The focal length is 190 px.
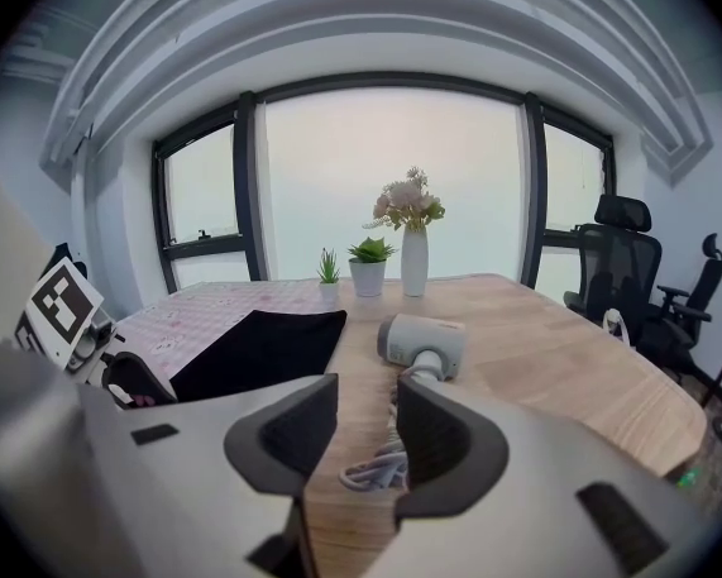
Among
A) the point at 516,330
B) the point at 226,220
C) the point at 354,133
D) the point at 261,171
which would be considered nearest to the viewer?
the point at 516,330

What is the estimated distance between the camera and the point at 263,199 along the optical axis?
1004 mm

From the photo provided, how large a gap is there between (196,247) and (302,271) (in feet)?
2.683

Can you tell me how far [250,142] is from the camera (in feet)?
2.740

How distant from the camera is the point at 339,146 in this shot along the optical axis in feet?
2.908

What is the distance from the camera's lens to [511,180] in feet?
2.781

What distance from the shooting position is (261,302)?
522 mm

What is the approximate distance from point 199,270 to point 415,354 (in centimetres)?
157.5

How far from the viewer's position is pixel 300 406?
6.9 cm

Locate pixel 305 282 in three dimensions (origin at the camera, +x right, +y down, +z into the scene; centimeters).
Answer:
(-20.4, -2.3, 68.7)

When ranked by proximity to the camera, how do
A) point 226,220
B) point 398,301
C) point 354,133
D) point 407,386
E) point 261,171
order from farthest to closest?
point 226,220, point 261,171, point 354,133, point 398,301, point 407,386

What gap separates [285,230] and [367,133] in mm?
723

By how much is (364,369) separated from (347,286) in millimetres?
383

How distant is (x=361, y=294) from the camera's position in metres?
0.536

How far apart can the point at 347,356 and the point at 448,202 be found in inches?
39.42

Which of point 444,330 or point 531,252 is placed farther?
point 531,252

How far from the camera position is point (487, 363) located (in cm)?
24.8

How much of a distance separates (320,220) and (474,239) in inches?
35.42

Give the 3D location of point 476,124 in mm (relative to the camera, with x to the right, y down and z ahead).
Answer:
(646, -934, 767)

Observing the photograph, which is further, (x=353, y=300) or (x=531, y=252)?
(x=531, y=252)

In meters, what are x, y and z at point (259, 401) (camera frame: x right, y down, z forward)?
(-0.040, 0.044, 0.064)

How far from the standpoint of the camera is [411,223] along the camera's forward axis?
45.9 cm
